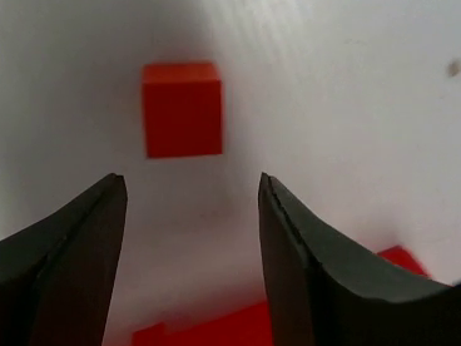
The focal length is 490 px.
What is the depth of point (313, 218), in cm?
10.8
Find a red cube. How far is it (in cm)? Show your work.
Location: (182, 109)
Edge pixels: (142, 111), (222, 109)
Apparent size = √((222 - 142)² + (111 - 109)²) = 80 px
Real size ≈ 2.4 cm
Distance from the camera = focal length · real size / apparent size = 490 · 2.4 / 80 = 14.7 cm
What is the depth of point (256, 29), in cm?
16.9
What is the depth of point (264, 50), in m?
0.172
